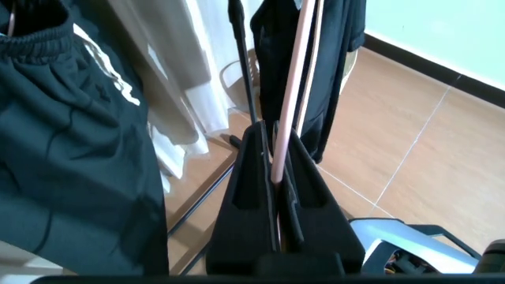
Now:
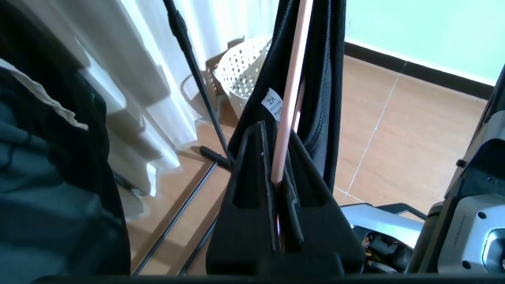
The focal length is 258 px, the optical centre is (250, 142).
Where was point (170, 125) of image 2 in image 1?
[205, 111]
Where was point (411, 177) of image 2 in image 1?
[448, 198]
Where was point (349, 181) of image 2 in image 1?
[379, 192]
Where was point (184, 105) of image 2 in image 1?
[220, 92]
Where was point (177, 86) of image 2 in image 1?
[217, 73]
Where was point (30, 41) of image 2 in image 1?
[95, 14]
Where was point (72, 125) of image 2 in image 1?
[126, 99]
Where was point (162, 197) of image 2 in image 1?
[188, 180]
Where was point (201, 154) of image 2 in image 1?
[230, 143]
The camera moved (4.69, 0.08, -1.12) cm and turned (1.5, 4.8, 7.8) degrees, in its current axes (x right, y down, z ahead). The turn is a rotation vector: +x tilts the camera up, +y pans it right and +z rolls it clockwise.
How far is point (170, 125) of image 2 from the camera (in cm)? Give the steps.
In image 1: (205, 111)
Lens distortion: small
With the camera's turn undone = (205, 111) rotated by (-1.5, -4.8, -7.8) degrees = (179, 125)
Parallax in x = 179 - 170 = 9 px, too small to triangulate
Estimated depth ≈ 119.5 cm
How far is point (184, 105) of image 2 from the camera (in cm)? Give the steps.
In image 1: (220, 92)
Lens distortion: small
With the camera's turn undone = (220, 92) rotated by (-1.5, -4.8, -7.8) degrees = (192, 104)
Parallax in x = 192 - 184 = 8 px, too small to triangulate
Estimated depth ≈ 124.1 cm
